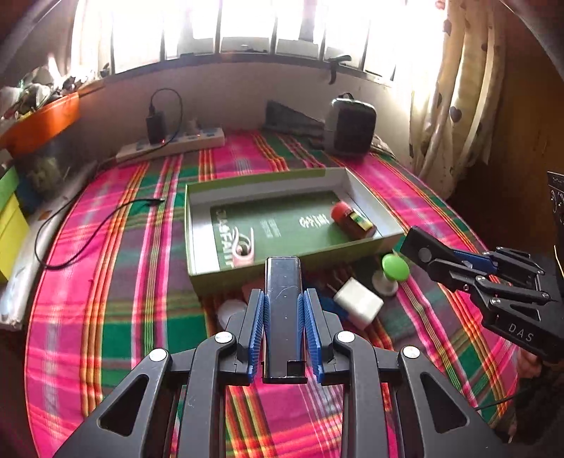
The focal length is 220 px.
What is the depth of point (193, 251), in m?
0.222
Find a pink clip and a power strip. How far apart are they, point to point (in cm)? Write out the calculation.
Pink clip: at (243, 245), depth ≈ 22.1 cm
Power strip: at (212, 137), depth ≈ 41.7 cm
Gap in the image plane ≈ 25.2 cm
Depth gap = 41.7 - 22.1 = 19.6 cm
Distance = √(gap in the image plane² + depth gap²) = √(25.2² + 19.6²) = 31.9 cm
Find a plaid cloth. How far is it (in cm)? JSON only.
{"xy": [128, 299], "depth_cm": 17.4}
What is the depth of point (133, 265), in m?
0.204
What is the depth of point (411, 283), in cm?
22.3
